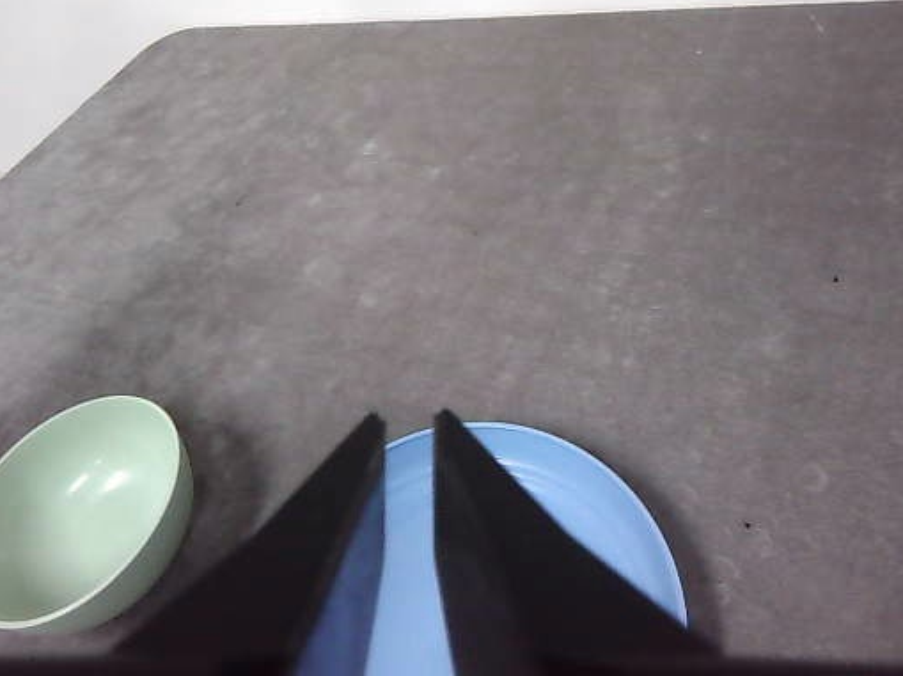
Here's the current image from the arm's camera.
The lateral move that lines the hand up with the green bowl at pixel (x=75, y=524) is 20.1 centimetres left.
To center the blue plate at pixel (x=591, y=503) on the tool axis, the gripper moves 8.9 centimetres right and 18.3 centimetres down.
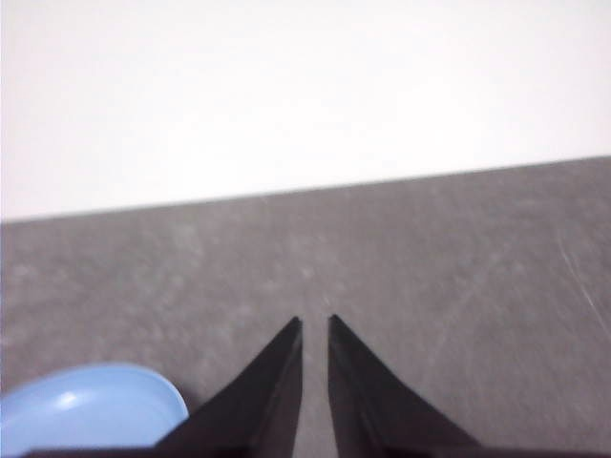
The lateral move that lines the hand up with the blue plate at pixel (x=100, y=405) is 17.1 centimetres left.
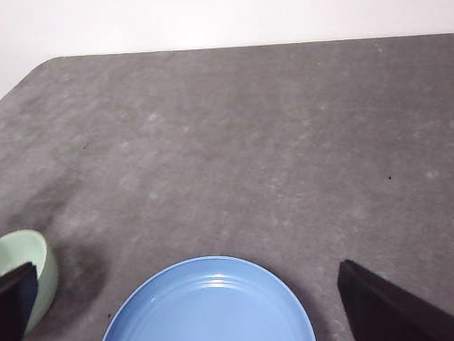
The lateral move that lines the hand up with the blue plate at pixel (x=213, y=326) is 2.4 centimetres right.
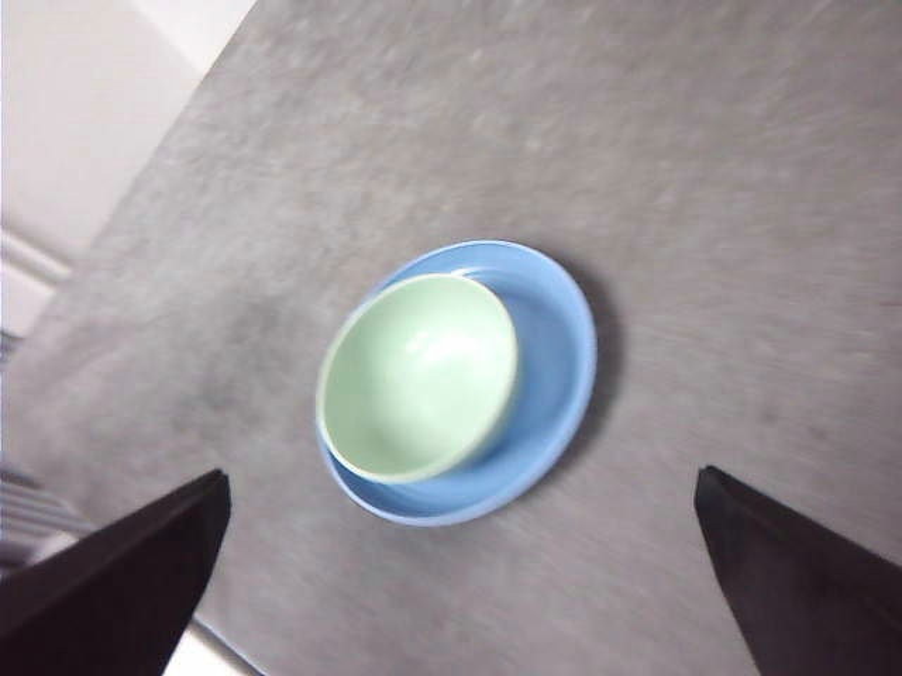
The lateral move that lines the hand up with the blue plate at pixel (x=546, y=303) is 5.5 centimetres right.
